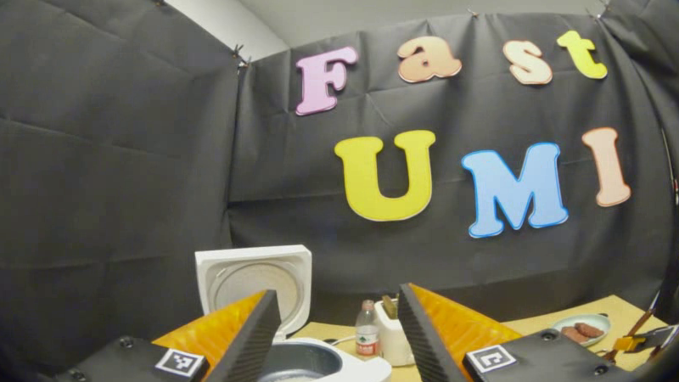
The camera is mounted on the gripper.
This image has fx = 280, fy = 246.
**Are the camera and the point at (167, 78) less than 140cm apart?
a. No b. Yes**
b

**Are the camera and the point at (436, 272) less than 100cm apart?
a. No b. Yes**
b

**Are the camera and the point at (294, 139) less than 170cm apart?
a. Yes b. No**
a

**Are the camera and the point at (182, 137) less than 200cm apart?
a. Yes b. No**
a

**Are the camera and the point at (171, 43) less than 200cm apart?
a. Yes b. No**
a

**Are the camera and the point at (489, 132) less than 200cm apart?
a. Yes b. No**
a

